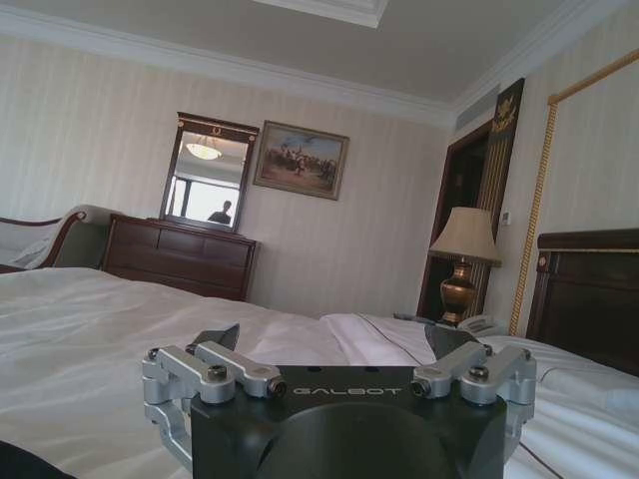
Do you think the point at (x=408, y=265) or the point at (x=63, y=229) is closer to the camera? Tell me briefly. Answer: The point at (x=63, y=229), it seems.
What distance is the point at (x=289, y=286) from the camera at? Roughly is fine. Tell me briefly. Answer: Somewhere near 12 feet.
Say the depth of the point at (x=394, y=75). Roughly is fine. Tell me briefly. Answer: Looks like 11 feet.
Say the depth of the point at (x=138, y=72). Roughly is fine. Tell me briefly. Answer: 12 feet.
